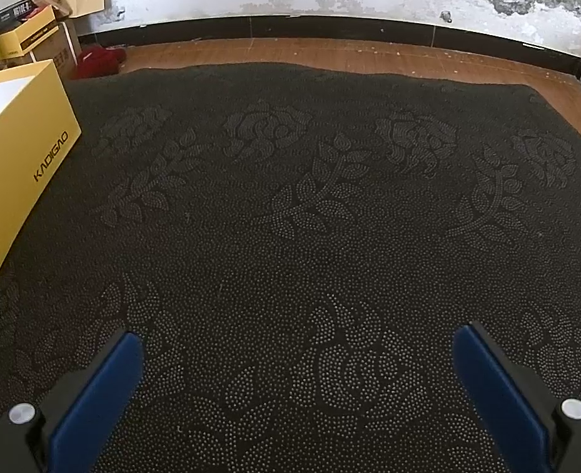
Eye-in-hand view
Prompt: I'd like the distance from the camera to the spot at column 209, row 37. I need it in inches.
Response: The depth is 60.0in.

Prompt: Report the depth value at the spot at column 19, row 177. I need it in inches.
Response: I'd say 12.1in.

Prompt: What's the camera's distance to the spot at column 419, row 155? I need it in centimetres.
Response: Approximately 36.5cm.

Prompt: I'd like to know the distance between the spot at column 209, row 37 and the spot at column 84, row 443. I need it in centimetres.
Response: Best guess: 175.7cm.

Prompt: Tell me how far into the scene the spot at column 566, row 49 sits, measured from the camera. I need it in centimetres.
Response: It's about 128.1cm away.

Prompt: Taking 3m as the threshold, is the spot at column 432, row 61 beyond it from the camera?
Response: no

